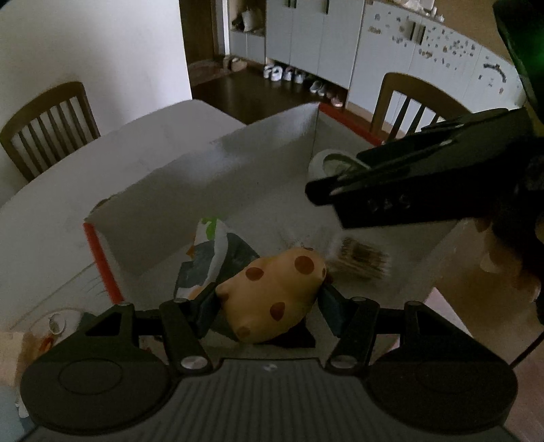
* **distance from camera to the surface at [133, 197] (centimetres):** 19
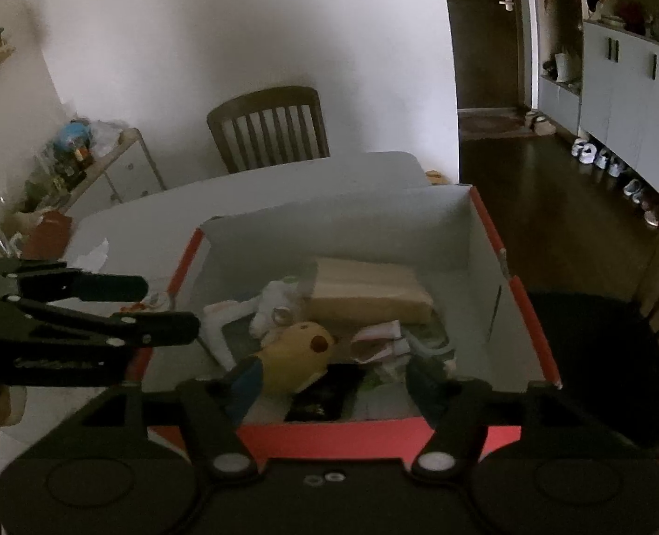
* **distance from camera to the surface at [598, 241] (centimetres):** 133
